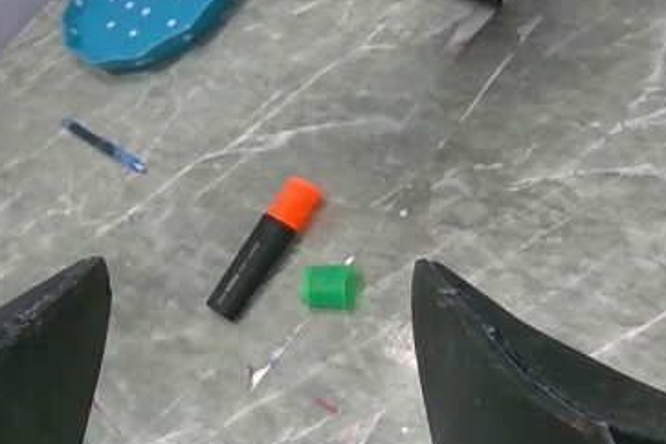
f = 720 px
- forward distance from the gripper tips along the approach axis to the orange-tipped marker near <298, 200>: 22.3cm.
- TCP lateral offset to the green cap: 3.2cm right.
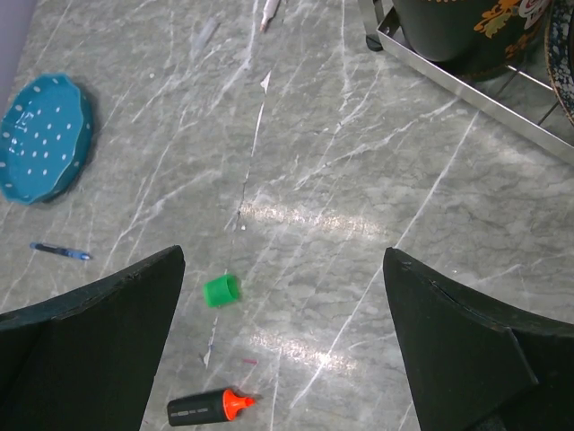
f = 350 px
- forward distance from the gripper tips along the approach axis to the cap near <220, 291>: 8.2cm.
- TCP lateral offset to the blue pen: 28.4cm left.
